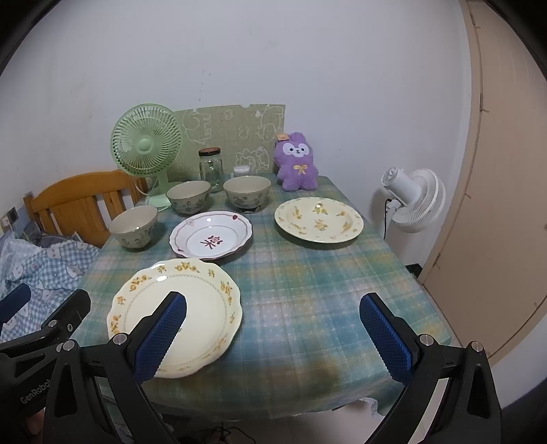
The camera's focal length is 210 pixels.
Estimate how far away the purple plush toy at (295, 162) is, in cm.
70.2
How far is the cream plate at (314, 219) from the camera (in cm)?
47.6
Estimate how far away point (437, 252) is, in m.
1.06
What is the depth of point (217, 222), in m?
0.48
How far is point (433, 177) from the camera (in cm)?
62.3
